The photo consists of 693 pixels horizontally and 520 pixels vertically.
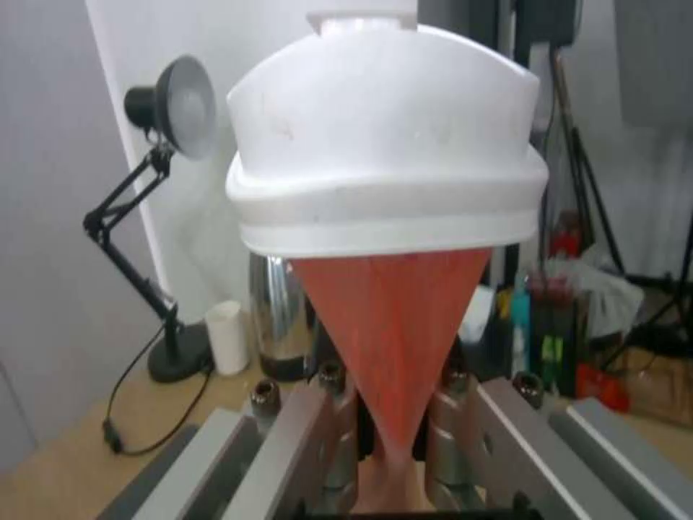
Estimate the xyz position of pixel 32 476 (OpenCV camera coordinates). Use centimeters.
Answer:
(-50.6, 25.8, 56.6)

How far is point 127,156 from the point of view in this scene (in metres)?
0.979

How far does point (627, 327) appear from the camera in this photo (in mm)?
1522

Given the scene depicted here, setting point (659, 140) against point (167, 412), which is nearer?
point (167, 412)

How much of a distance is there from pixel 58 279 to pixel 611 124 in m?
2.627

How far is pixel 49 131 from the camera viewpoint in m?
0.865

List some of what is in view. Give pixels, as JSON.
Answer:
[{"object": "cup", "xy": [389, 216]}]

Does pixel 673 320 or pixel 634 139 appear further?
pixel 634 139

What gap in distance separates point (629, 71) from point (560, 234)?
112.3 centimetres

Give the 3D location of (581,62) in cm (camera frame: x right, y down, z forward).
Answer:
(134.8, -86.3, 198.2)

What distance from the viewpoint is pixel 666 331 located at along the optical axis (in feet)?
5.474

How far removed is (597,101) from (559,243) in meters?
0.642

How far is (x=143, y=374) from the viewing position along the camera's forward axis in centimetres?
74.2

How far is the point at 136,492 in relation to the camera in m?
0.516

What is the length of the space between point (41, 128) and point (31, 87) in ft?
0.237

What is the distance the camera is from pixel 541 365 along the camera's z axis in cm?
91.6

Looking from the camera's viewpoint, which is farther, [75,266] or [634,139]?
[634,139]

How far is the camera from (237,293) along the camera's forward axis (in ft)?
3.008
